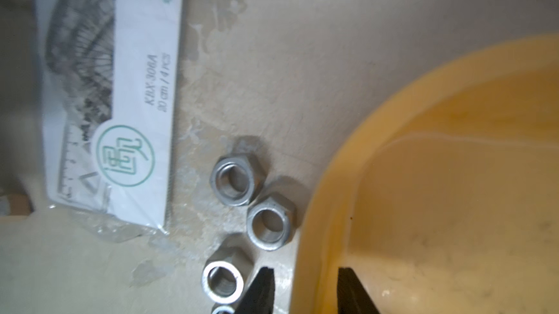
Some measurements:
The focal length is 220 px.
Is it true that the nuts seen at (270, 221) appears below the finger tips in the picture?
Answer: No
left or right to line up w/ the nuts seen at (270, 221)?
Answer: Left
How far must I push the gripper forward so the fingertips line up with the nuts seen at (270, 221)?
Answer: 3.0 cm
